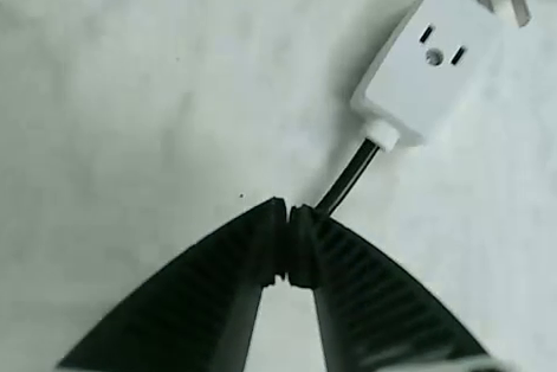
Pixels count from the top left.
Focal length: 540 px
> How long do you think the plug at pixel x=436, y=51 is? Tell me briefly.
At full length, the plug at pixel x=436, y=51 measures close to 5.6 cm.
> How much is the width of the plug at pixel x=436, y=51? Tell me briefly.
Width-wise, the plug at pixel x=436, y=51 comes in at 2.9 cm.
